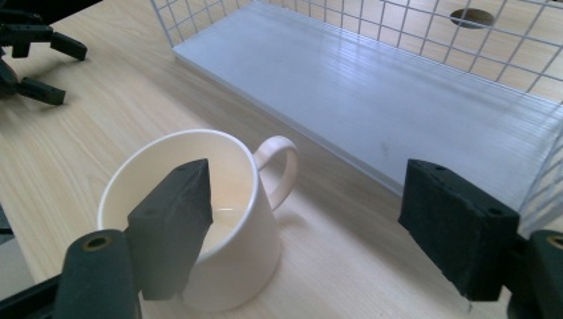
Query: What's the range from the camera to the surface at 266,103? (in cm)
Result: 28.6
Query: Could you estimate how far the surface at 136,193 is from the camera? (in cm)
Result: 16.4
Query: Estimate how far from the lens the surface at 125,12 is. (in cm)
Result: 48.7
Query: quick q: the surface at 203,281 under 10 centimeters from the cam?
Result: No.
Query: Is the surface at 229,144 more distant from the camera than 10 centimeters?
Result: Yes.
